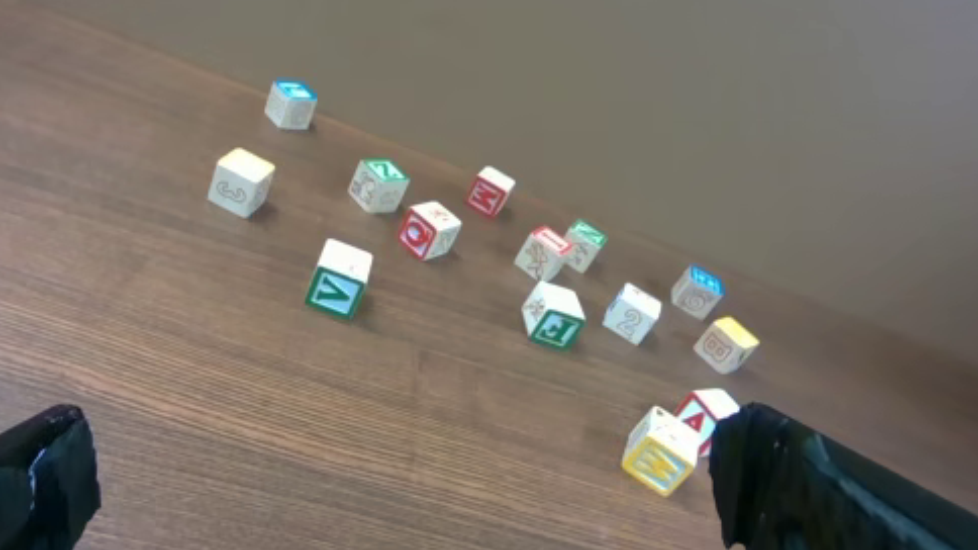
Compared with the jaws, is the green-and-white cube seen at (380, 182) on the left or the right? left
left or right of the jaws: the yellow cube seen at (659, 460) right
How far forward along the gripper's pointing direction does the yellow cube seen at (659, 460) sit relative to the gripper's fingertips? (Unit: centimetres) 19.3cm
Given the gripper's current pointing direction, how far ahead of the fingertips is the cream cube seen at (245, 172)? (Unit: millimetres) 318mm
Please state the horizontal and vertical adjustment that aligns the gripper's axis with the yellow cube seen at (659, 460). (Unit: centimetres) 13.6cm right, 21.2cm down
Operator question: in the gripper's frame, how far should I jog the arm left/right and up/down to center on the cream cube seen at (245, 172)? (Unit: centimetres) 10.9cm left, 9.3cm down
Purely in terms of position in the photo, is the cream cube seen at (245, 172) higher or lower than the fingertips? higher
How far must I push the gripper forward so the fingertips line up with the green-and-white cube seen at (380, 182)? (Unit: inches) 15.0in
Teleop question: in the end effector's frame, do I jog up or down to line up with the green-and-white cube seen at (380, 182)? down
